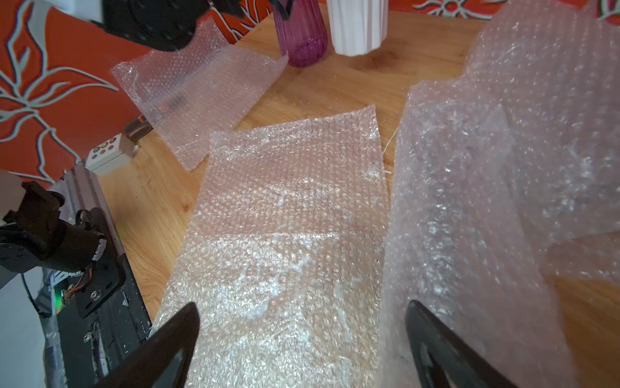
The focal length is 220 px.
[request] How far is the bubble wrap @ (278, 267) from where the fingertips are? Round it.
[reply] My estimate: 19 cm.
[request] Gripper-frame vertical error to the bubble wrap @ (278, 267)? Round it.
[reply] Move the gripper 12 cm down.
